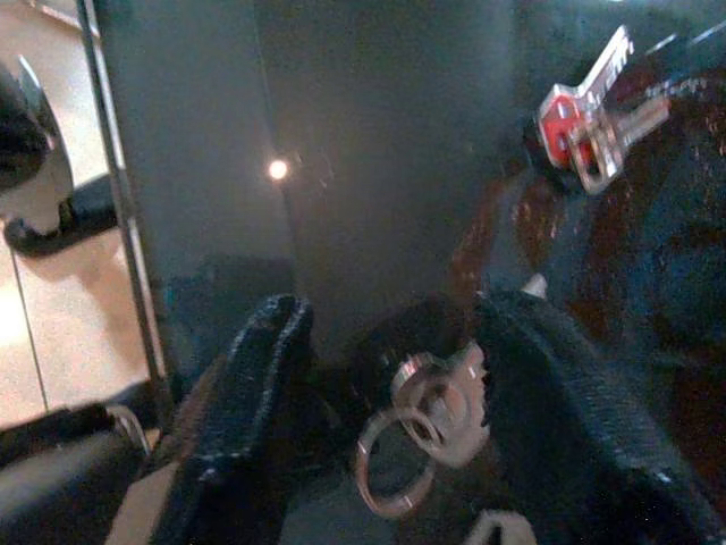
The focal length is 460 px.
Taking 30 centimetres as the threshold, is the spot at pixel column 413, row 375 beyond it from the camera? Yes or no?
No

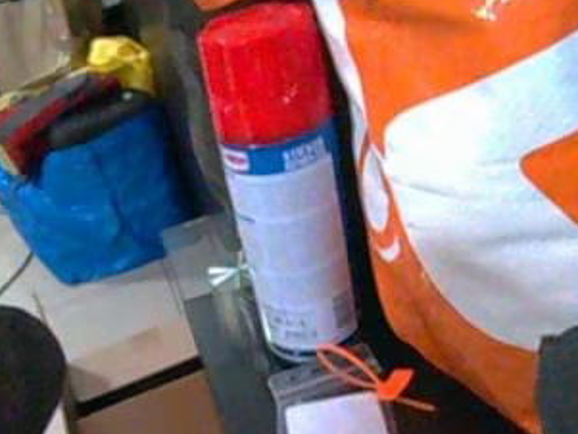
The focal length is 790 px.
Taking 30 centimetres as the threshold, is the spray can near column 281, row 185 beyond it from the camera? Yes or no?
Yes

